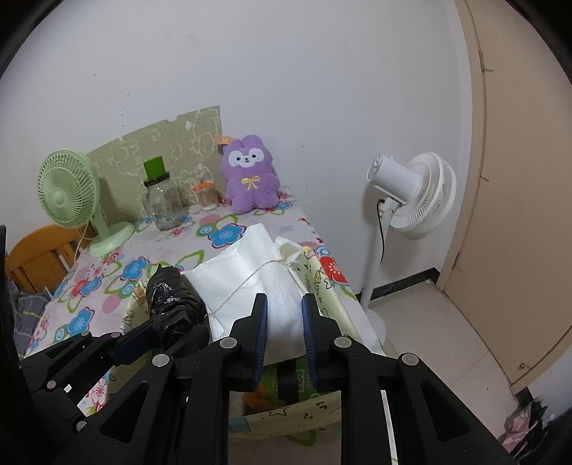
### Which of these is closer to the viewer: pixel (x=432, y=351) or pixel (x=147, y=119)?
pixel (x=147, y=119)

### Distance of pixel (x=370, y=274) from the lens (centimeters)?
about 82.5 centimeters

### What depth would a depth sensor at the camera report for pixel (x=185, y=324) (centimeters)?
about 13.1 centimeters

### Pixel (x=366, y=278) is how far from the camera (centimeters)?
about 100.1 centimeters

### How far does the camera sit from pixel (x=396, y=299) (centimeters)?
about 112.9 centimeters

